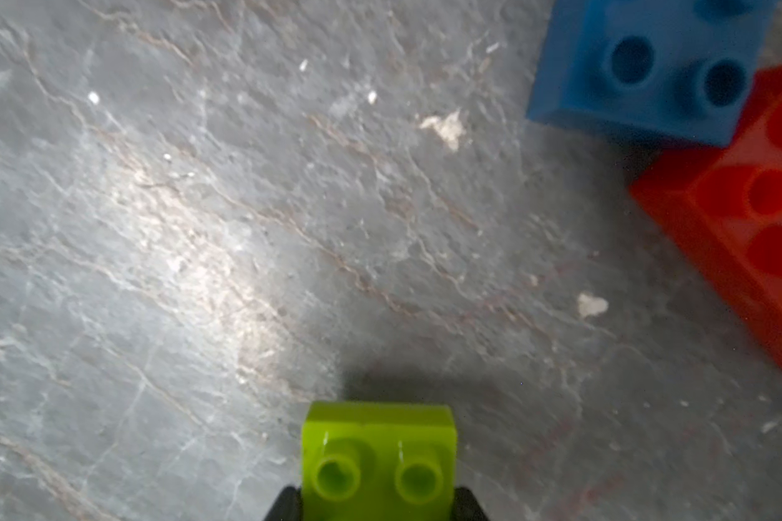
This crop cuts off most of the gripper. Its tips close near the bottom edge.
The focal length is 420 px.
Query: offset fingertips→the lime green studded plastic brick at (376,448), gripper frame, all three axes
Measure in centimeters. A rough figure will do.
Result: You'd move 0 centimeters to the left, 2 centimeters up and 0 centimeters back.
